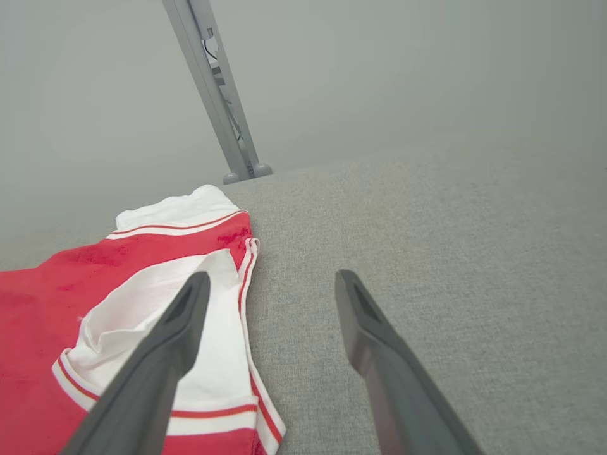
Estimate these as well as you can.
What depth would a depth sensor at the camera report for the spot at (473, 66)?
60.6 cm

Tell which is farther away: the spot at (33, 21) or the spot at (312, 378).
The spot at (33, 21)

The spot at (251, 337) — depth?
21.5 cm

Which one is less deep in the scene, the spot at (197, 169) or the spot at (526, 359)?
The spot at (526, 359)

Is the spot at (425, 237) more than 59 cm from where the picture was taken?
Nope

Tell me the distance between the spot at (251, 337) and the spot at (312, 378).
5.1 cm

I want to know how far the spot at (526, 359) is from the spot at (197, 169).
66.2 cm

